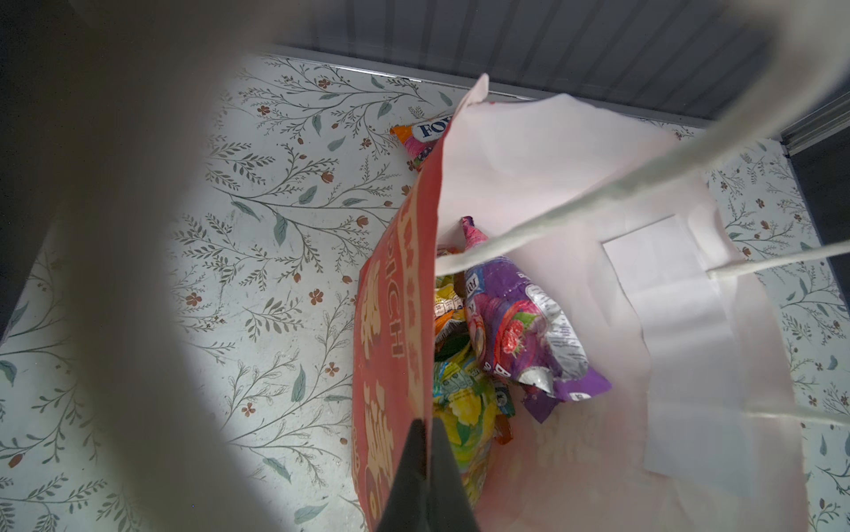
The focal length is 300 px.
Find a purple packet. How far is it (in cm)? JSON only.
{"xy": [527, 344], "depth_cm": 18.5}
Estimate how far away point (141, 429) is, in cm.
28.6
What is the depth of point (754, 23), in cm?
42.4
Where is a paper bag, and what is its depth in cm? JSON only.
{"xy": [651, 457], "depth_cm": 19.0}
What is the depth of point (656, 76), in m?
0.503
